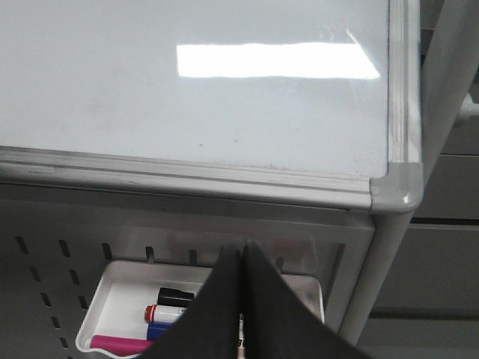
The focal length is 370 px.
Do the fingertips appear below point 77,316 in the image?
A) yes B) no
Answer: B)
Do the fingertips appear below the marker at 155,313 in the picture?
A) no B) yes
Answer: A)
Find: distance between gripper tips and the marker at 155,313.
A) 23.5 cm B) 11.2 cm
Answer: A)
